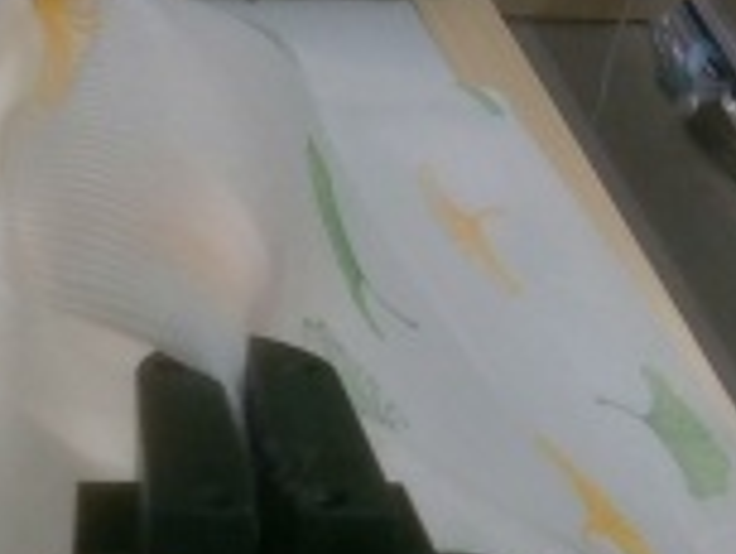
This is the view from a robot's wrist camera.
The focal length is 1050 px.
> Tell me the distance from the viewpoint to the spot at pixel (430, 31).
47.5 centimetres
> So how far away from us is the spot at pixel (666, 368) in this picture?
45.4 centimetres
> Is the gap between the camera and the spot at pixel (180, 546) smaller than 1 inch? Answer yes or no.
No
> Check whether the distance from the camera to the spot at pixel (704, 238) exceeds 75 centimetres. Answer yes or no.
Yes
